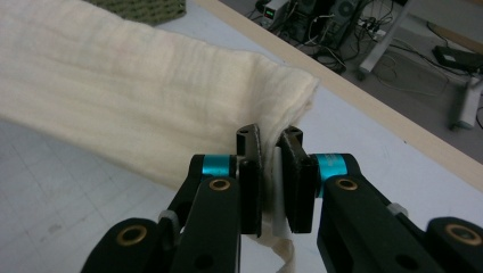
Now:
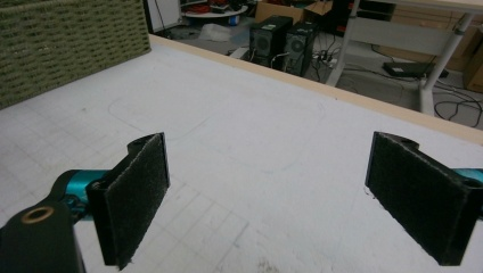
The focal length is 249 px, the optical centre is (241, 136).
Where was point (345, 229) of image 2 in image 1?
out of view
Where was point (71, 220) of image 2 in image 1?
on the gripper
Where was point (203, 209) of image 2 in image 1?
out of view
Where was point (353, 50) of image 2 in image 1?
[405, 23]
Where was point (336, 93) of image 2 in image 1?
[402, 126]
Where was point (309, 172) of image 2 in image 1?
hidden
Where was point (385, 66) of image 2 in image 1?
[436, 50]
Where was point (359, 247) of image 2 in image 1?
out of view
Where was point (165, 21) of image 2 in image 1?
out of view
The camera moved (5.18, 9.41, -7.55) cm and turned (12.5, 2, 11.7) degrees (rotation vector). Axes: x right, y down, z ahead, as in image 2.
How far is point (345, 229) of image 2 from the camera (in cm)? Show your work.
Same point in image 1: out of view, so can't triangulate
Depth by eye ≈ 22.2 cm
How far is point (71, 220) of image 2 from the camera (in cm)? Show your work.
Same point in image 1: it moves with the camera, so can't triangulate
Depth by eye ≈ 5.4 cm
